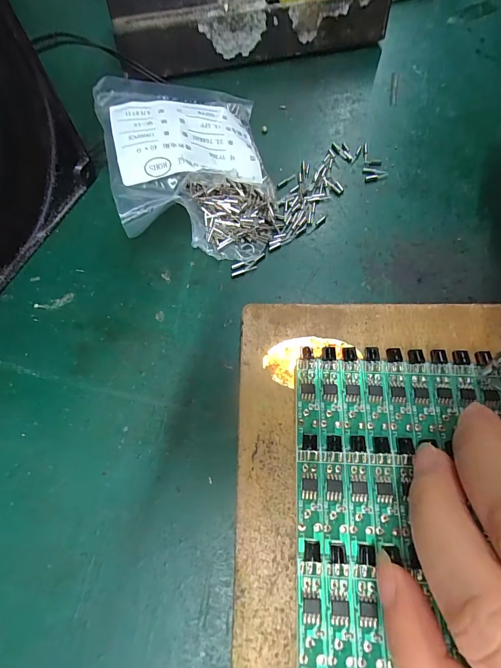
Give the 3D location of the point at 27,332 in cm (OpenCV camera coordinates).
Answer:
(-9.6, -0.1, 15.2)

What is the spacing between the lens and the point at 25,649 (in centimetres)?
10.9

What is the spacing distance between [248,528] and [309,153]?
177 millimetres

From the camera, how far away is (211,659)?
0.106 meters

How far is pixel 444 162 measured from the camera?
0.181 metres

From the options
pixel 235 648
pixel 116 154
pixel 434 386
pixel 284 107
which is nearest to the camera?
pixel 235 648

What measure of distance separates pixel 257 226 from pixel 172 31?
0.416 ft

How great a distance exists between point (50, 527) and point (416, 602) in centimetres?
11.6

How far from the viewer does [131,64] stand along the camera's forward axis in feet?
0.656

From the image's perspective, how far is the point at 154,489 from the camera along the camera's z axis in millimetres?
126

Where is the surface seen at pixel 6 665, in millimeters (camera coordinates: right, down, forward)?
(-74, 101, 108)

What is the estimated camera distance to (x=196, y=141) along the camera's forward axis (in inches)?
6.26

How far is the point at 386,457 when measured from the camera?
0.118 meters

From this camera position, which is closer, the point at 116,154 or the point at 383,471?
the point at 383,471

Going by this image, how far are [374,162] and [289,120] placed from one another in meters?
0.055

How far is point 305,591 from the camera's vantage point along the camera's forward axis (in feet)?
0.339

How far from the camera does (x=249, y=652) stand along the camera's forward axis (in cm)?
10.2

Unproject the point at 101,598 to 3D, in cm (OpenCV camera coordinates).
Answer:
(-4.8, 8.6, 11.4)

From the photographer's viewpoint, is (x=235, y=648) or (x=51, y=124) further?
(x=51, y=124)

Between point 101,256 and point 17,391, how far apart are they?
6.9cm

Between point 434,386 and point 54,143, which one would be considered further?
point 54,143

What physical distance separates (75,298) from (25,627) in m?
0.118

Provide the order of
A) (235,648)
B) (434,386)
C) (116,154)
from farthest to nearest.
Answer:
1. (116,154)
2. (434,386)
3. (235,648)
